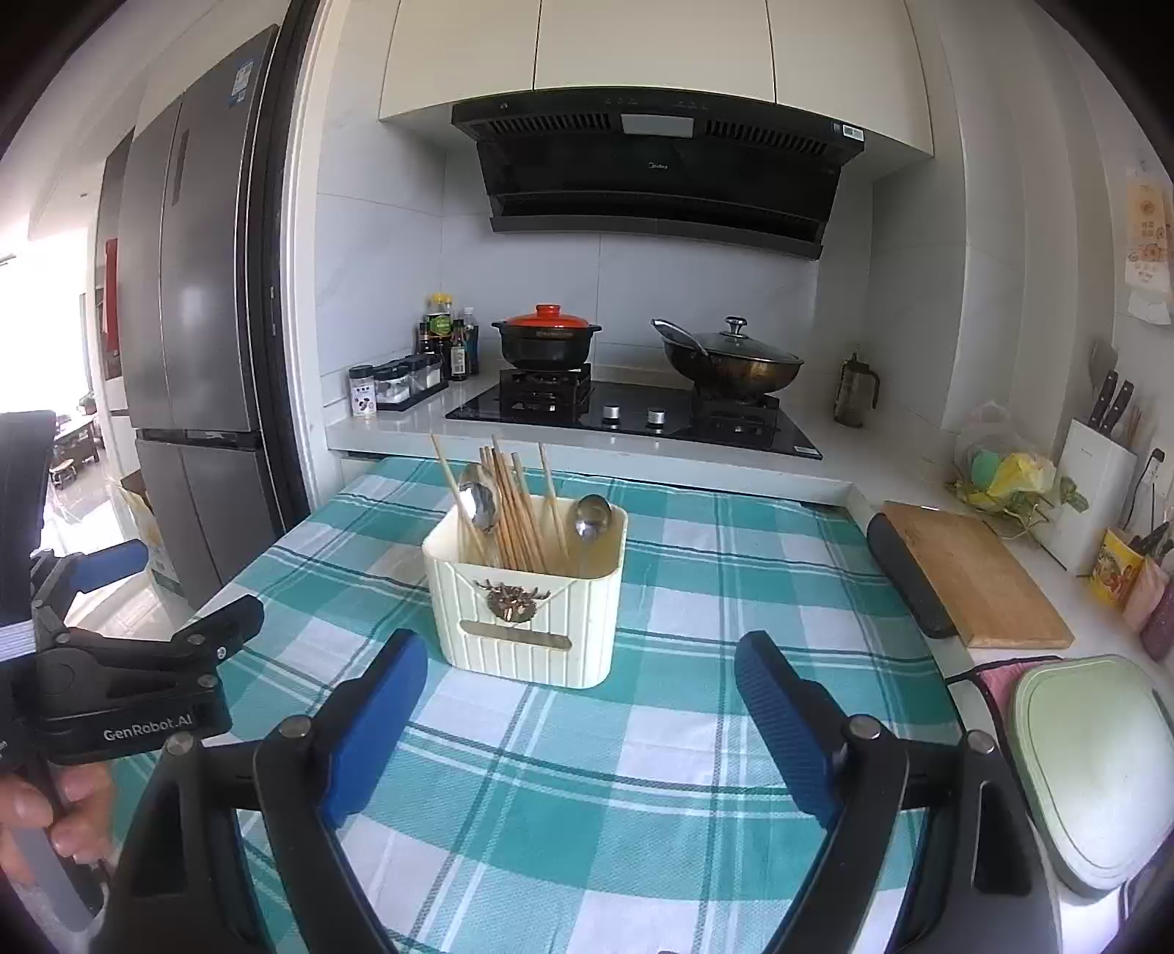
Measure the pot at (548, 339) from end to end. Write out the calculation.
Real span ≈ 19.6 cm
Endpoints: (501, 337), (591, 337)
Span in pixels = 591 - 501 = 90 px
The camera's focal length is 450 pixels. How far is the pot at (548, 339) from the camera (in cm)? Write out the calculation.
Distance = focal length · real span / span in pixels = 450 · 19.6 / 90 = 98.0 cm
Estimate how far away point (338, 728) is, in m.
0.075
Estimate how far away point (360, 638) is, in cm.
40.6
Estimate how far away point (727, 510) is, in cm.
67.5
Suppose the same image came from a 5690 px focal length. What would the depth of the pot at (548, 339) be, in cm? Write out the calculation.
Distance = focal length · real span / span in pixels = 5690 · 19.6 / 90 = 1239.2 cm
